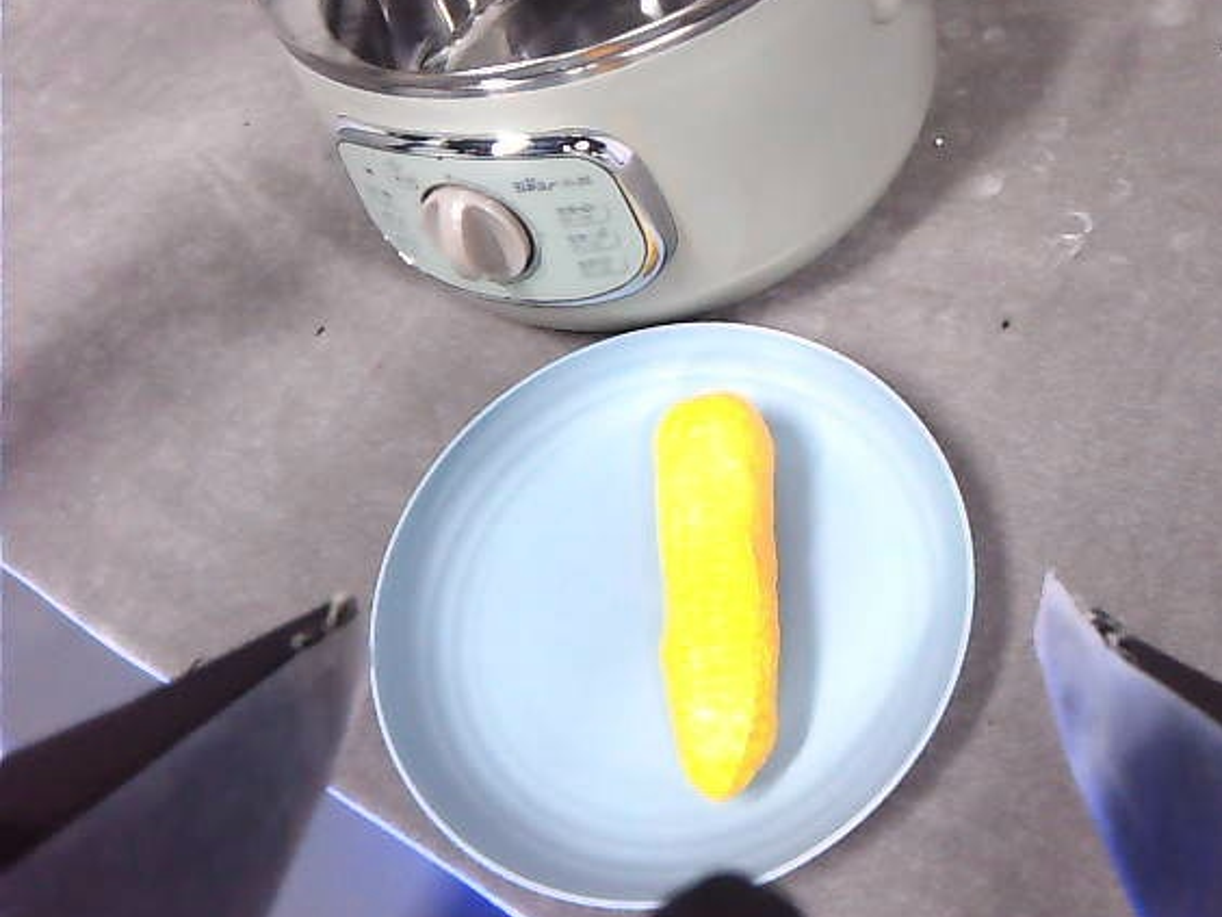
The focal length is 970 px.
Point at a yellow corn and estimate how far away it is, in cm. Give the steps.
Location: (716, 449)
Edge pixels: (712, 395), (725, 798)
Size in pixels = sqrt((725 - 712)^2 + (798 - 395)^2) = 403 px
Real size ≈ 12.8 cm
Distance = focal length * real size / size in pixels = 970 * 12.8 / 403 = 30.8 cm
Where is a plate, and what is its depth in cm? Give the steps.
Location: (516, 595)
Edge pixels: (611, 340), (728, 867)
Size in pixels = sqrt((728 - 611)^2 + (867 - 340)^2) = 540 px
Real size ≈ 19.1 cm
Distance = focal length * real size / size in pixels = 970 * 19.1 / 540 = 34.3 cm
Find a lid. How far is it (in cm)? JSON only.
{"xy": [417, 5], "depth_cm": 42.6}
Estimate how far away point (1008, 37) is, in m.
0.452
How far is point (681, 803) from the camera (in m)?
0.297
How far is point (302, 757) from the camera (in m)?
0.088
